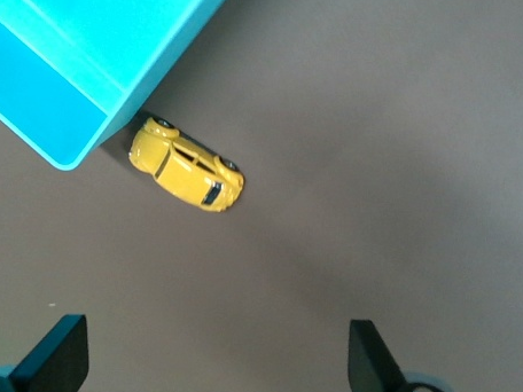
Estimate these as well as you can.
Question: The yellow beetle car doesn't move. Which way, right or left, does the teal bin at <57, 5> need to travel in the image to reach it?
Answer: right

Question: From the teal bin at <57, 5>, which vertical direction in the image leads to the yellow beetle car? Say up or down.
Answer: down

